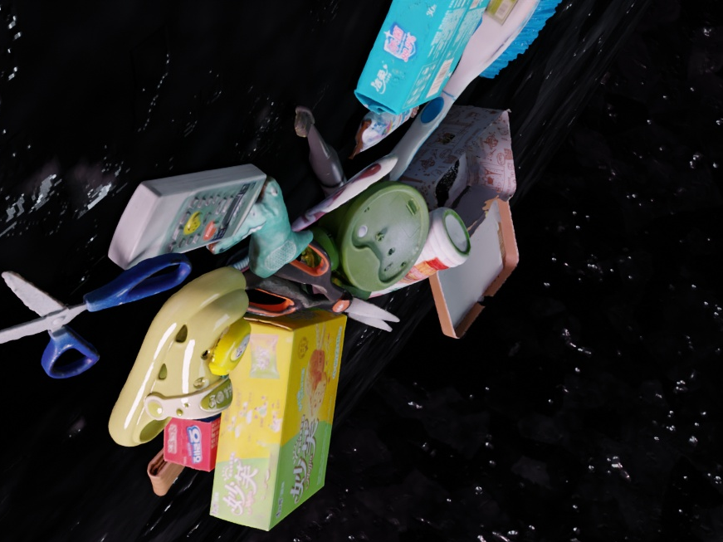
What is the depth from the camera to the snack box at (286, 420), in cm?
81.0
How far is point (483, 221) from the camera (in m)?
0.945
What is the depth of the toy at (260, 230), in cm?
60.3
